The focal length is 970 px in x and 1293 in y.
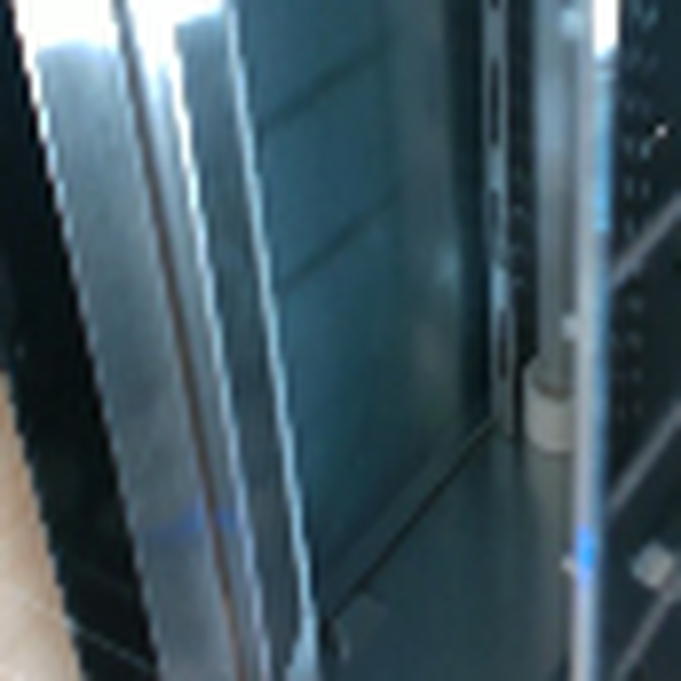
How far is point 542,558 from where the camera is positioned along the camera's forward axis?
0.208 meters

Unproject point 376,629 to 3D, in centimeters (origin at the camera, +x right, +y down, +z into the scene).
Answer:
(0.7, 4.5, 20.3)

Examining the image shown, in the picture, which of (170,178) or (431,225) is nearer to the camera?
(170,178)

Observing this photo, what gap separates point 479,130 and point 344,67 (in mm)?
43

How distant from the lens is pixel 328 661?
7.89 inches

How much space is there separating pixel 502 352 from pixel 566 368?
1.6 cm

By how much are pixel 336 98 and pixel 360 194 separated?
16mm

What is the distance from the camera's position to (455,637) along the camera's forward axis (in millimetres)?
199

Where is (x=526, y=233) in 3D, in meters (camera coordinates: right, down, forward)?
(0.042, -0.018, 0.216)

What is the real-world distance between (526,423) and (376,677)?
6.1cm

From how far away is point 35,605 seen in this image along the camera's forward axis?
0.586 ft

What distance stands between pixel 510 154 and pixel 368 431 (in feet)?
0.181

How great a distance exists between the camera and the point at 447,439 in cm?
23.1

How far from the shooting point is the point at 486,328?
0.233m

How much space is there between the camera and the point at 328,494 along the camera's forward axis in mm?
205

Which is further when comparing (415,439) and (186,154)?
(415,439)

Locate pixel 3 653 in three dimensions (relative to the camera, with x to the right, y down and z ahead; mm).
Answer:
(-59, 41, 177)

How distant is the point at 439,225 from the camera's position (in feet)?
0.698

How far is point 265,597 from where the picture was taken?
18.1 cm

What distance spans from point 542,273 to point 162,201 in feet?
0.320

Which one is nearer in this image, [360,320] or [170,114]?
[170,114]
